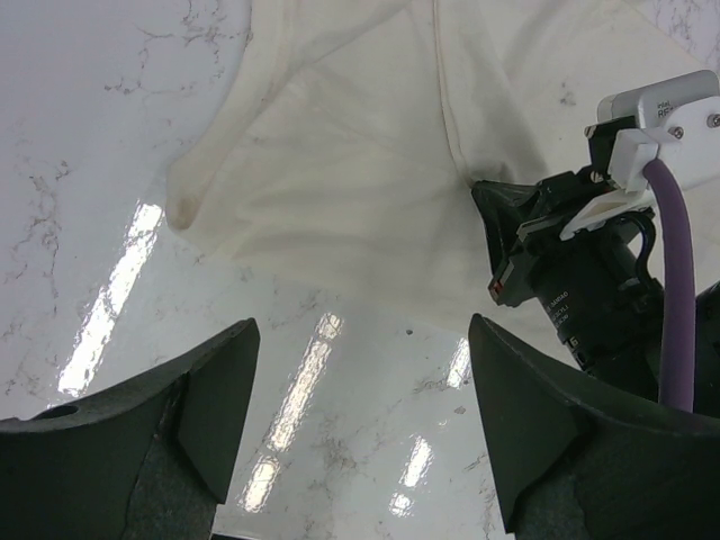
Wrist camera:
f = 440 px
In the real scene, the surface at 327,410 and the surface at 327,59 are separated by twenty-five centimetres, point to point.
The estimated depth of the surface at 327,410 from the camera is thirty-three centimetres.
Out of the surface at 595,304 and the surface at 327,59, the one further from the camera is the surface at 327,59.
Checking the surface at 123,304 against the surface at 437,225, the one with less depth is the surface at 123,304.
The surface at 664,150 sits seventeen centimetres from the camera.
From the viewpoint of this photo, the surface at 199,21 is twenty-seven centimetres away.
